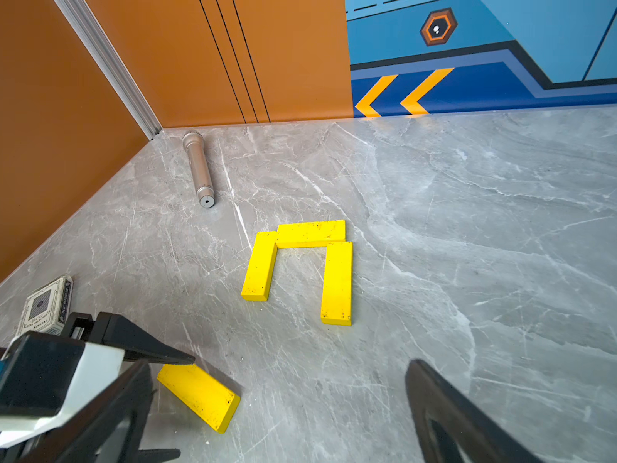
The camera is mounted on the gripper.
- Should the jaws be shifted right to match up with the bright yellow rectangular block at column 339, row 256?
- yes
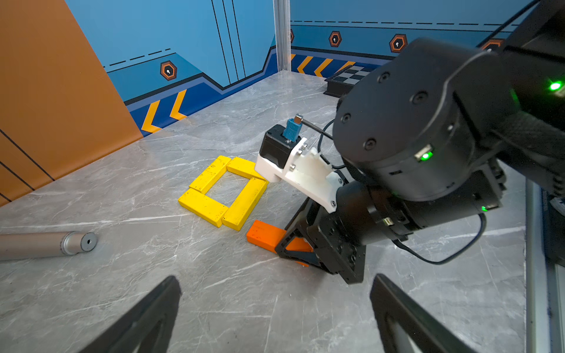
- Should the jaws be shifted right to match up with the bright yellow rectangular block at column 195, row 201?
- no
